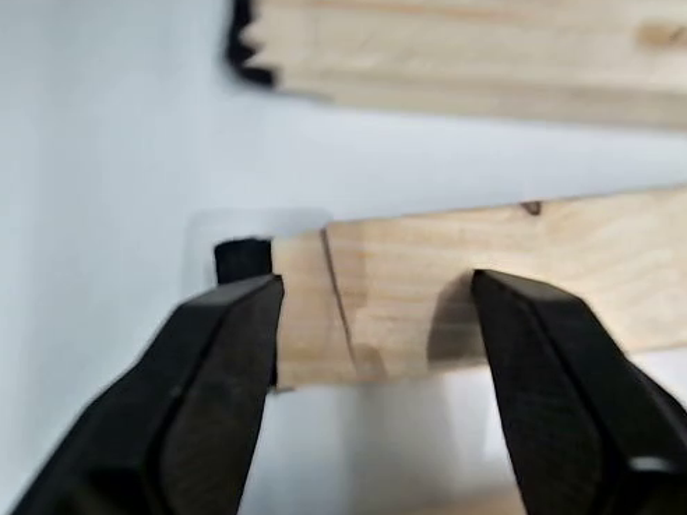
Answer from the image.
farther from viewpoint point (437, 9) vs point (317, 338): point (437, 9)
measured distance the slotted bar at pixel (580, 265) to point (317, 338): 0.065 m
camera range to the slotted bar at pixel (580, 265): 0.099 m
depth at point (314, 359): 0.099 m
